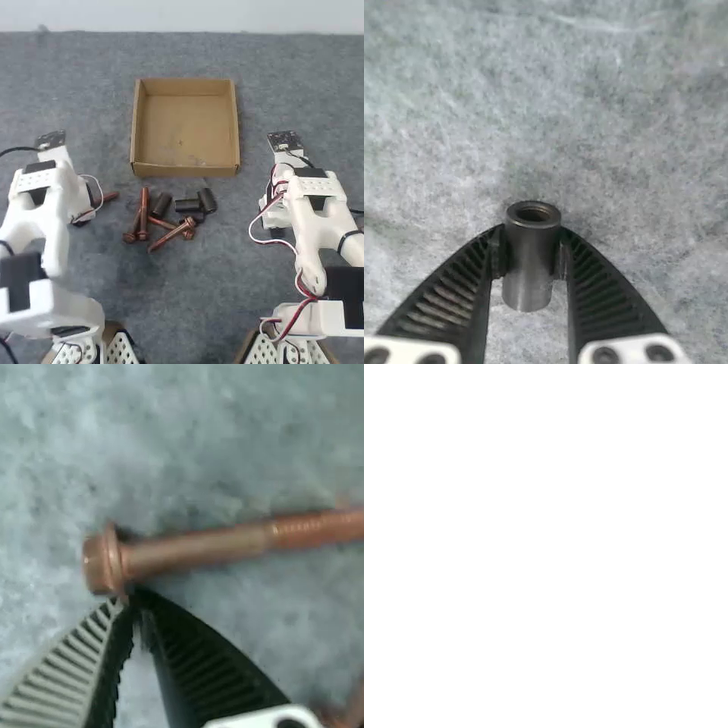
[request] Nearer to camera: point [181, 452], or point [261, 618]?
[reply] The closer one is point [181, 452].
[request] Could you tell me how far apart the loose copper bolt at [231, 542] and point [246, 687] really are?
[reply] I'd say 3.4 cm.
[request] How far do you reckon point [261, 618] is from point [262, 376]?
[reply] Approximately 6.5 cm.
